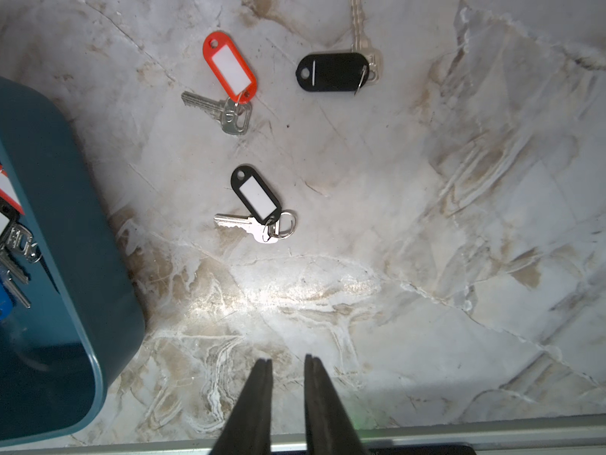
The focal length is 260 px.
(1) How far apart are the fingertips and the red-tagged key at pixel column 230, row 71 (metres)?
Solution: ~0.180 metres
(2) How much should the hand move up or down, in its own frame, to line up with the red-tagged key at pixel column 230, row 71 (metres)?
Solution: 0.099 metres up
